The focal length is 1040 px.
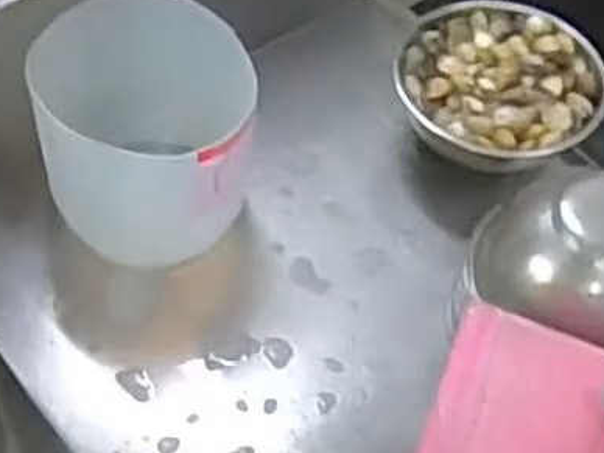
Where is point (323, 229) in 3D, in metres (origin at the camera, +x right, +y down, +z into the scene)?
(0.017, 0.003, 0.850)

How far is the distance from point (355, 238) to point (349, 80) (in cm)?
22.5

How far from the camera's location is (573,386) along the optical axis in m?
0.49

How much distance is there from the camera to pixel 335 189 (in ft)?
2.88

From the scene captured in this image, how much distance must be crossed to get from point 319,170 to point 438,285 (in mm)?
147

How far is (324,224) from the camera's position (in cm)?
85.3

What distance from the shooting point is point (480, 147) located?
0.82m

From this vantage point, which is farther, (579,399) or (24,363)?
(24,363)

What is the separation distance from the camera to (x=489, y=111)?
83.7 centimetres

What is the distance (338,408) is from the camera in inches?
29.40

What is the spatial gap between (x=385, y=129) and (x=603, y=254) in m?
0.29

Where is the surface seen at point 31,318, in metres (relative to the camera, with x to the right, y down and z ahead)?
(-0.205, 0.070, 0.783)

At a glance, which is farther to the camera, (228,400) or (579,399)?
(228,400)

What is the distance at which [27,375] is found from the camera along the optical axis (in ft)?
2.47

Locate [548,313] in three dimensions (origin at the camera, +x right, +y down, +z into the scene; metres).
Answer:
(0.166, 0.059, 0.701)

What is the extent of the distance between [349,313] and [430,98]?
7.32 inches

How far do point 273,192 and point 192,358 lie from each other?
17.1cm

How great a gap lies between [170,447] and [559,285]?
28.9 centimetres

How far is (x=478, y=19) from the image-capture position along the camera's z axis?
0.91m

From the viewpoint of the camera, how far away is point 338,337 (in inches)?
30.92
